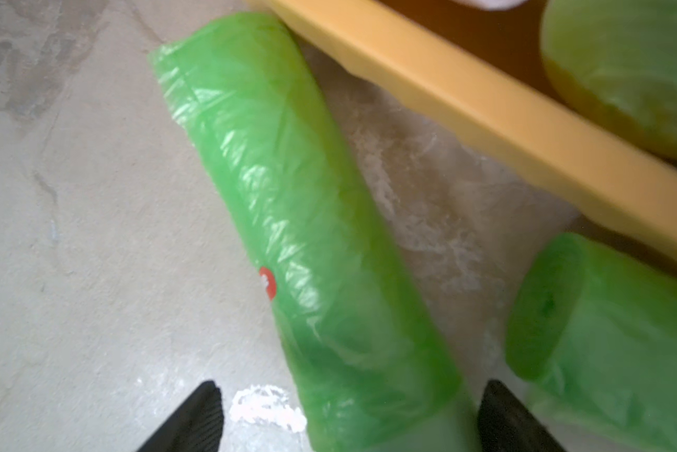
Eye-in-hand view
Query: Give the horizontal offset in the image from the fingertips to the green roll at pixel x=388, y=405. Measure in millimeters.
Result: 9 mm to the right
